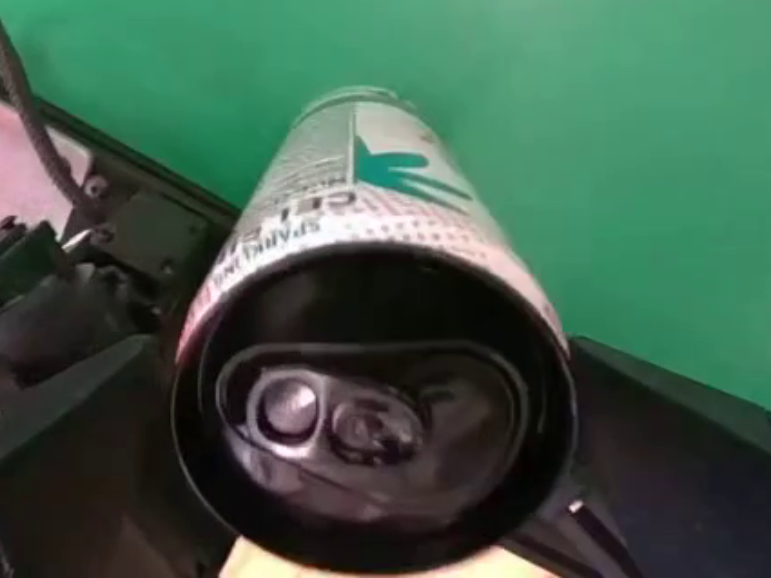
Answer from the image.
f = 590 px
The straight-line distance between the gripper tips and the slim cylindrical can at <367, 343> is 0.030 meters.
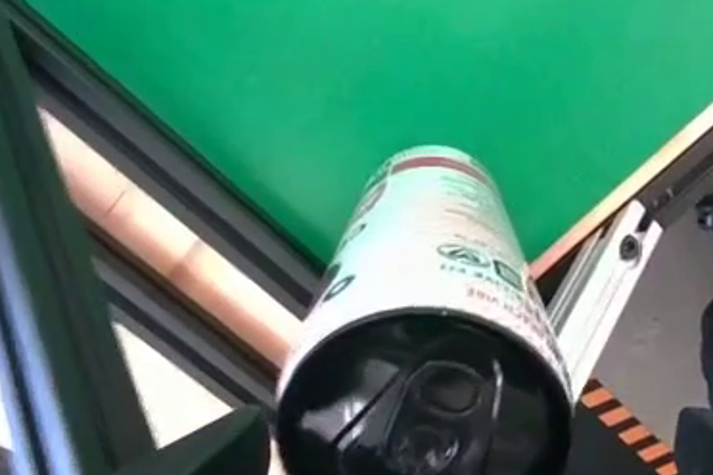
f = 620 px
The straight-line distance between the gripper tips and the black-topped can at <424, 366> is 0.017 meters.
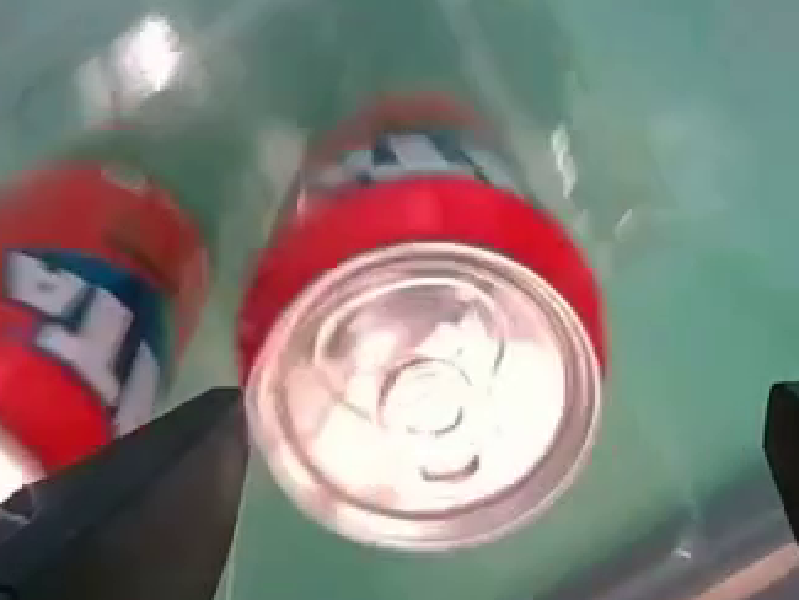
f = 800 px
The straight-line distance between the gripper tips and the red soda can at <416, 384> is 0.025 meters.
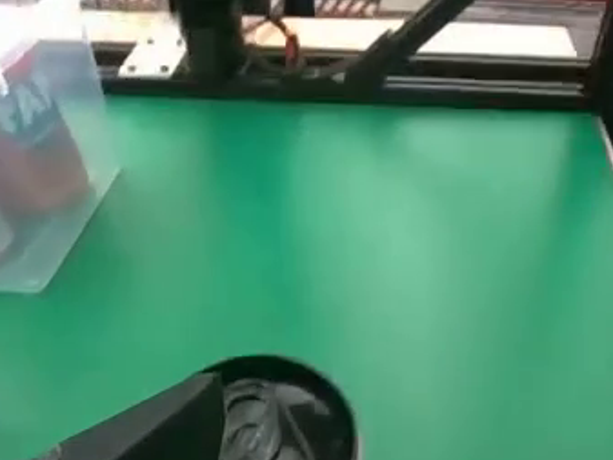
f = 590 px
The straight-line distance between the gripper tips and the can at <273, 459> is 0.050 meters.
